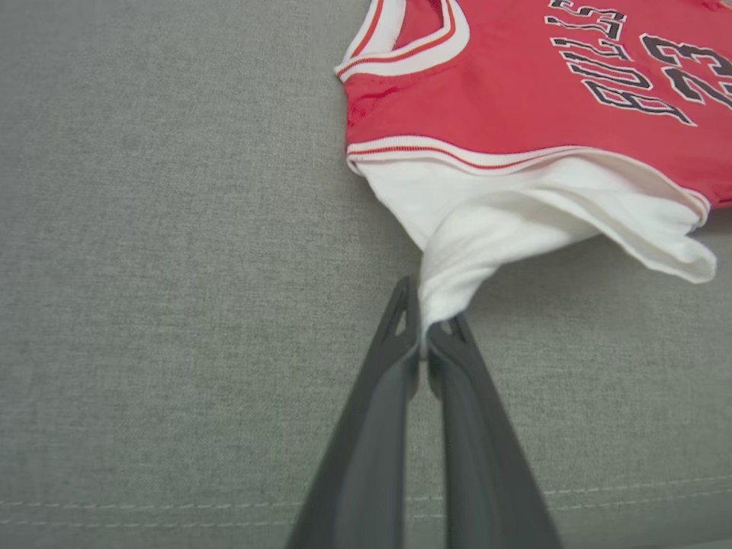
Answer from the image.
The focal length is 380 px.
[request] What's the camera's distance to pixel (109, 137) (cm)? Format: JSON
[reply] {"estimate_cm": 19.0}
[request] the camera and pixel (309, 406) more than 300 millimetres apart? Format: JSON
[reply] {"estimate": false}
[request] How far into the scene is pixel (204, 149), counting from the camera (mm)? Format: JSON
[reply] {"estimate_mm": 188}
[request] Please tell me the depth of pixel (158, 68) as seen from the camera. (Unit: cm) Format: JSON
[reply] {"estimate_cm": 21.3}
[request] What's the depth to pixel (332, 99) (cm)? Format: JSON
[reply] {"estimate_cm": 20.4}
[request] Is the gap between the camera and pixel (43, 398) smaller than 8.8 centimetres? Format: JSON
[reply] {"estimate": false}
